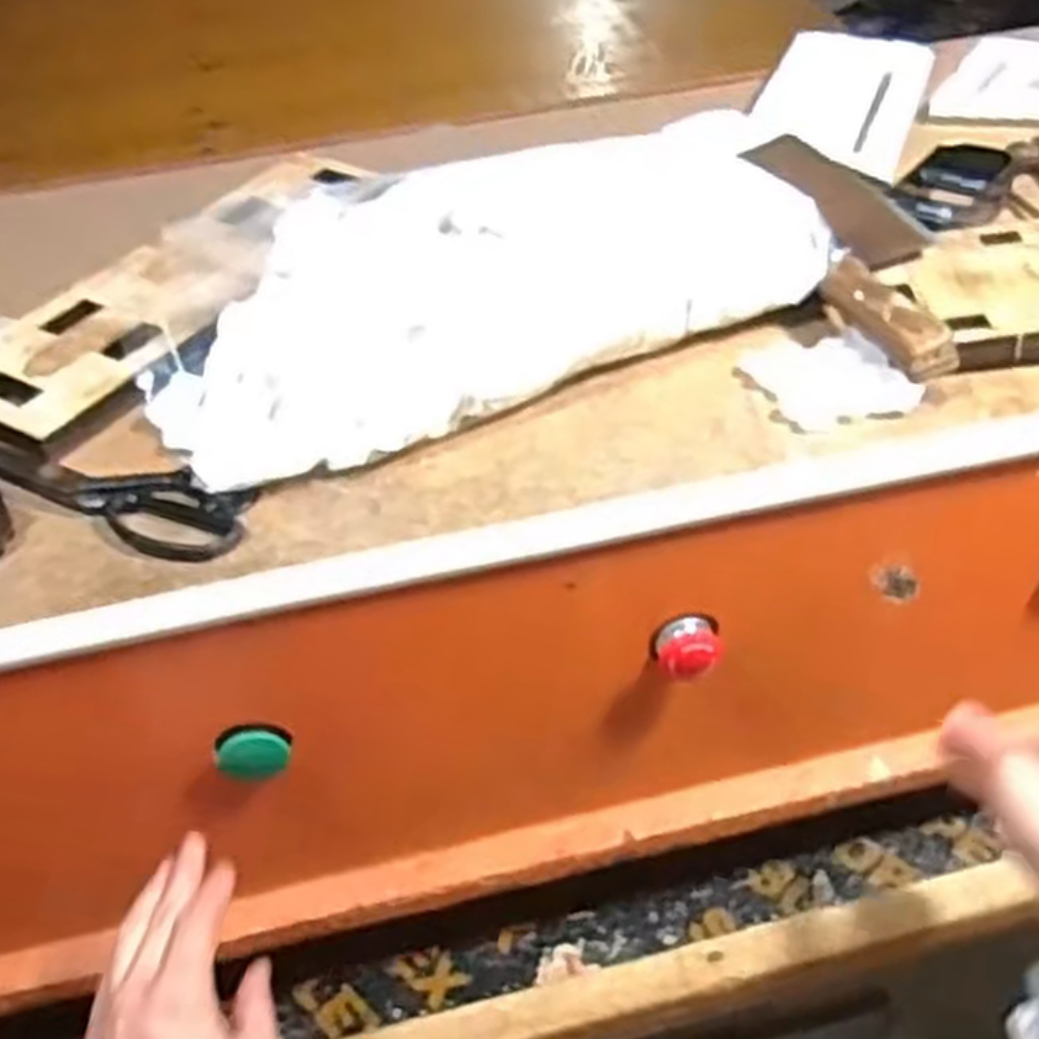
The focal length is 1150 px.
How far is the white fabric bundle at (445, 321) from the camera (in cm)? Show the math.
Edges: (145, 418), (781, 180)
True size ≈ 39.7 cm
Size in the image = sqrt((781 - 145)^2 + (418 - 180)^2) = 679 px
Distance from the camera = focal length * true size / size in the image = 1150 * 39.7 / 679 = 67.2 cm
